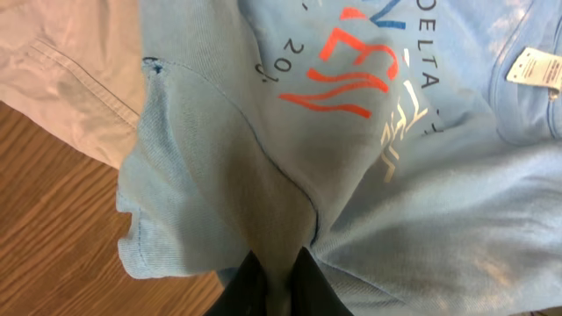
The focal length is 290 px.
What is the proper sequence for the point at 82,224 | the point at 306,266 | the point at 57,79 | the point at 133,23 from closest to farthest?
the point at 306,266
the point at 133,23
the point at 57,79
the point at 82,224

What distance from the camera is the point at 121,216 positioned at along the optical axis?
28.4 centimetres

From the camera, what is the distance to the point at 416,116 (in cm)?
26.4

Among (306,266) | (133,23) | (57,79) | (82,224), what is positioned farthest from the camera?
(82,224)

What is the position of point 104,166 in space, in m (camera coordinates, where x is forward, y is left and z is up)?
(0.276, 0.169, -0.009)

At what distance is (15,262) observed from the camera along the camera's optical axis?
0.285 m

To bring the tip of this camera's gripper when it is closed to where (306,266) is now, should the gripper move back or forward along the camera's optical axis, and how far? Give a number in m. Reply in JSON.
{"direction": "back", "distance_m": 0.019}

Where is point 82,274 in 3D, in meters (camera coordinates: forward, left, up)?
(0.290, 0.202, -0.121)

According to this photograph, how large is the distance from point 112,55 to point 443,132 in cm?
30.3

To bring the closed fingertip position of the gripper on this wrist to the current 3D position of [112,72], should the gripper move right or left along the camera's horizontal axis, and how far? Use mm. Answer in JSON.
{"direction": "left", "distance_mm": 142}

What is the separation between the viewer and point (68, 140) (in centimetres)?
26.5

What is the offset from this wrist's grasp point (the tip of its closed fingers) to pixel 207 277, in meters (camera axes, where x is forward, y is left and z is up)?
(0.204, 0.074, -0.093)

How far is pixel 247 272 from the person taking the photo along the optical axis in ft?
0.236

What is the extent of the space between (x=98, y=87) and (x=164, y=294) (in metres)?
0.216

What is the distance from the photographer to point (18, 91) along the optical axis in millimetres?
248

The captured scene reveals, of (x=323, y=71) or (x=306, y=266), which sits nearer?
(x=306, y=266)

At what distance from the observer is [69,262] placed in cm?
28.8

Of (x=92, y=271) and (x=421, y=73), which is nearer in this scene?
(x=421, y=73)

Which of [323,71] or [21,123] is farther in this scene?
[21,123]

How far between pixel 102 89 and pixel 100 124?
31mm

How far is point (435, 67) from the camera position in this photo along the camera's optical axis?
25.5 centimetres

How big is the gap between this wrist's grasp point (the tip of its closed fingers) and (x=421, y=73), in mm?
234

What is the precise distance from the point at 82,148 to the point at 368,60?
274mm

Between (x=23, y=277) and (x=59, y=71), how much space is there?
0.213 meters

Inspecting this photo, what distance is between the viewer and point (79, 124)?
257mm

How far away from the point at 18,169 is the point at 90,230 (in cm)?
8.8

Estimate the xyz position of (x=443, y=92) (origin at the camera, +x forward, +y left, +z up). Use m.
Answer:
(0.262, -0.153, 0.060)
